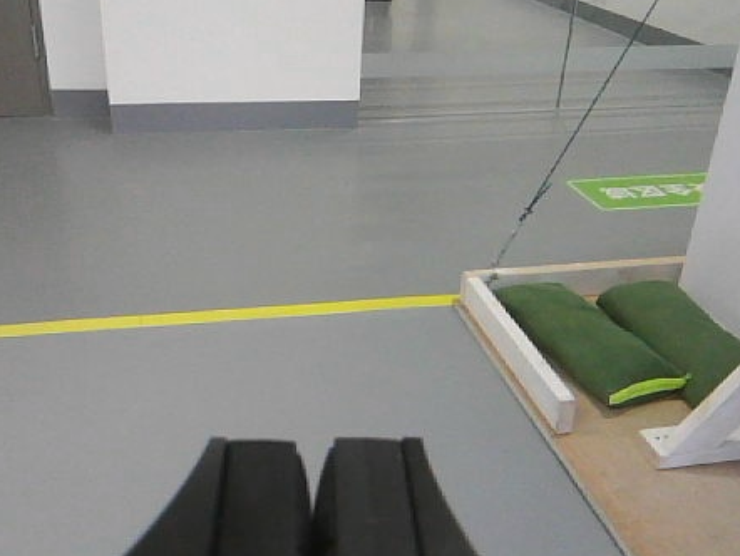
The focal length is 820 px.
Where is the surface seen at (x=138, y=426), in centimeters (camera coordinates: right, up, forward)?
(-43.0, -27.6, 151.4)

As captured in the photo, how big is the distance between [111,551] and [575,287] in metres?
1.222

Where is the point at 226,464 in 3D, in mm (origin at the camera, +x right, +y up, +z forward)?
(-28, -36, 159)

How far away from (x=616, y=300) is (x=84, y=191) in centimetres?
159.4

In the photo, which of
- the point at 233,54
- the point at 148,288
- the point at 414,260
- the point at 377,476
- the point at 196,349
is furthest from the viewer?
the point at 233,54

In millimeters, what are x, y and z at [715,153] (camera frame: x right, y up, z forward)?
(740, 268, 1845)

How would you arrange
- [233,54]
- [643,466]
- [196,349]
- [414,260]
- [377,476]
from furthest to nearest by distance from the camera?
1. [233,54]
2. [414,260]
3. [196,349]
4. [643,466]
5. [377,476]

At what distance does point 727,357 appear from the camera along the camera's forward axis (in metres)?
1.669

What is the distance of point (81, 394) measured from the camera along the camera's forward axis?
1.592 meters

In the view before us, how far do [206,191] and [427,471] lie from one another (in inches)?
98.35

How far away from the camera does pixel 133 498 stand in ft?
4.423

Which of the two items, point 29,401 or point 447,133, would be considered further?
point 447,133

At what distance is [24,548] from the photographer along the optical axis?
48.75 inches

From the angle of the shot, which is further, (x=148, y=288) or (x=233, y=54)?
(x=233, y=54)

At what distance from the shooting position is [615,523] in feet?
4.420

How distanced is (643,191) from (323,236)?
1099mm

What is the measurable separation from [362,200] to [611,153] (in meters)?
1.028

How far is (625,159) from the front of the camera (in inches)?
117.54

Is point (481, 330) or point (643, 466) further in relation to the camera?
point (481, 330)

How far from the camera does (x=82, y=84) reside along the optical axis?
316.1 centimetres

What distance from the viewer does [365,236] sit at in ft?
7.584

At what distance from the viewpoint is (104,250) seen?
7.095 ft

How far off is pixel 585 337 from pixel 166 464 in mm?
856
